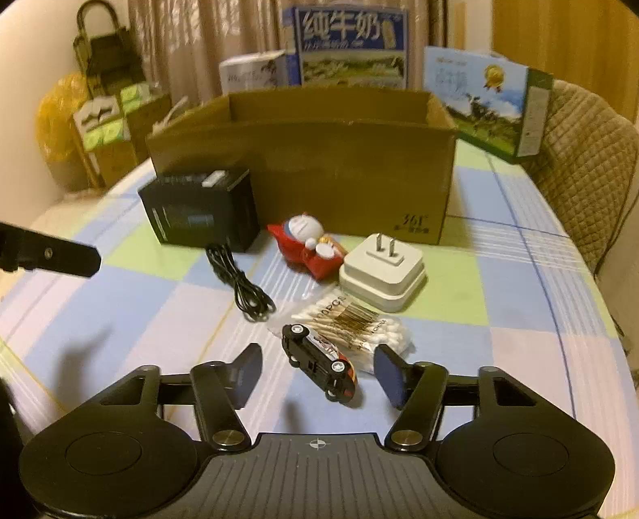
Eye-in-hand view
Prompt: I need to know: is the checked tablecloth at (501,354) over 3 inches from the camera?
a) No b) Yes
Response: b

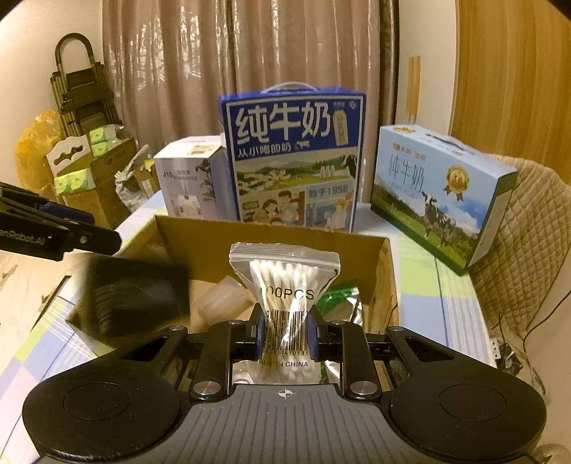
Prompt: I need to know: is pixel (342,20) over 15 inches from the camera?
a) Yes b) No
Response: a

